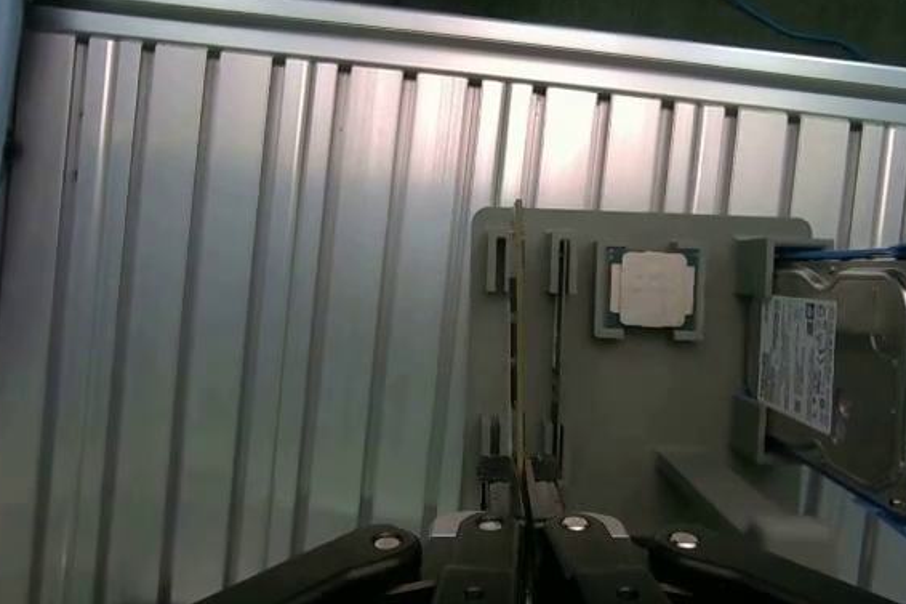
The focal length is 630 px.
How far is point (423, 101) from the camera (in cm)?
38.2
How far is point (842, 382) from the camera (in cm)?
27.9
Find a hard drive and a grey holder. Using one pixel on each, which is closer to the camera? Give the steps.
Hard drive: pixel (831, 367), depth ≈ 28.7 cm
Grey holder: pixel (649, 423), depth ≈ 37.9 cm
Comparison: 28.7 < 37.9
Closer: hard drive
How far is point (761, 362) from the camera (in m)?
0.356
